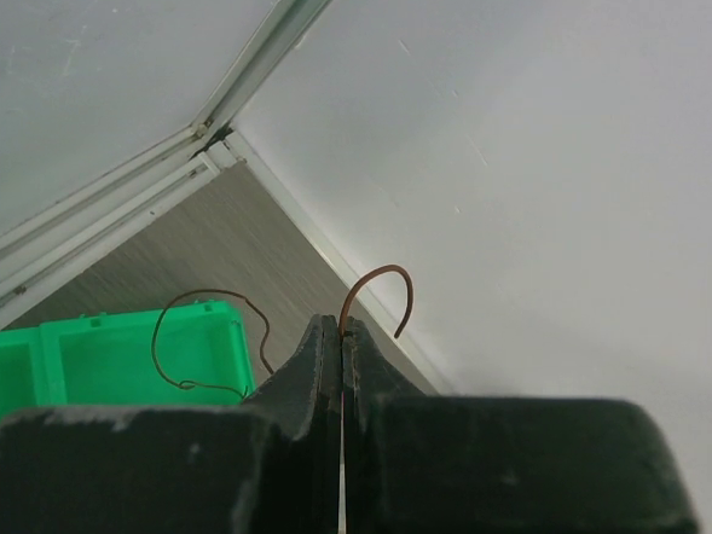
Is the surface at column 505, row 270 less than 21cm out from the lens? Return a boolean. False
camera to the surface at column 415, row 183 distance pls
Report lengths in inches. Roughly 20.2in.
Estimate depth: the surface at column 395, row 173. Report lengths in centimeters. Roughly 51.8cm.
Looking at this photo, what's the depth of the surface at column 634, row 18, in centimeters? Roughly 33.7cm.
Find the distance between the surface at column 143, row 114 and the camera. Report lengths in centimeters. Roughly 41.5cm.
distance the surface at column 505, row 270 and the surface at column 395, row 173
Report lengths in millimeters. Roughly 160mm.
